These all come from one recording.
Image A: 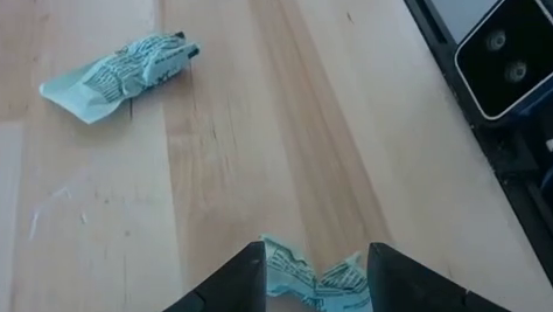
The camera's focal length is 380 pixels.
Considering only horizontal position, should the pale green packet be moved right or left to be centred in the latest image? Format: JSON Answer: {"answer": "right"}
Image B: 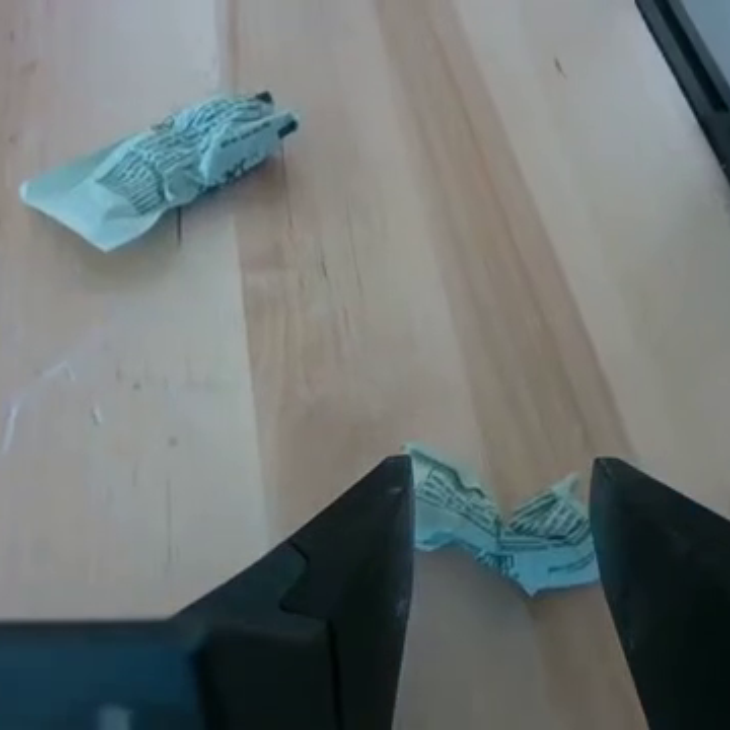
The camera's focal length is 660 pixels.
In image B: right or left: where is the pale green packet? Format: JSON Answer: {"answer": "left"}
